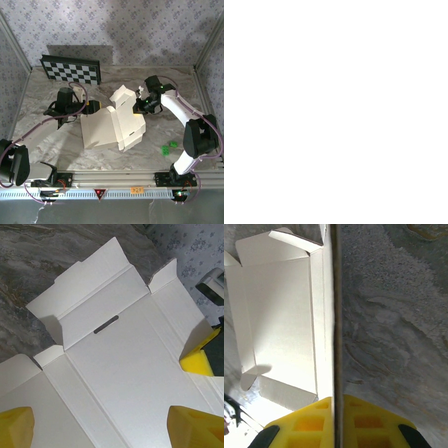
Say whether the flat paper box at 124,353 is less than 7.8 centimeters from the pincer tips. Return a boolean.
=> false
